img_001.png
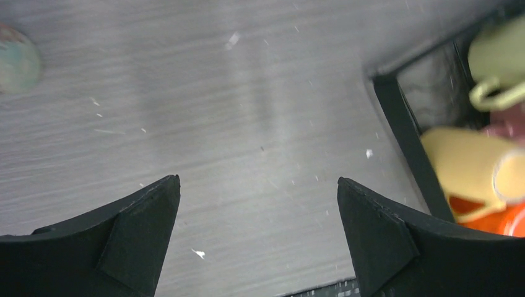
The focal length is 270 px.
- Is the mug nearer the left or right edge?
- Right
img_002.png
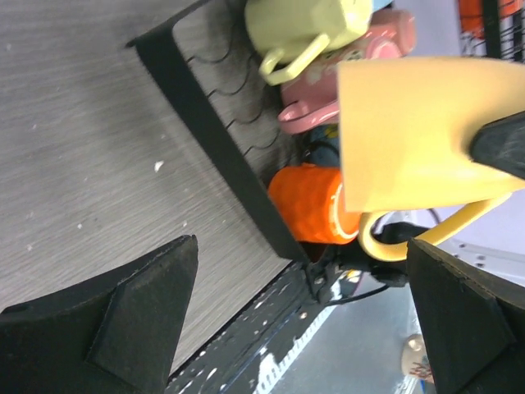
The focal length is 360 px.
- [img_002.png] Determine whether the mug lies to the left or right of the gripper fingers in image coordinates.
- Right
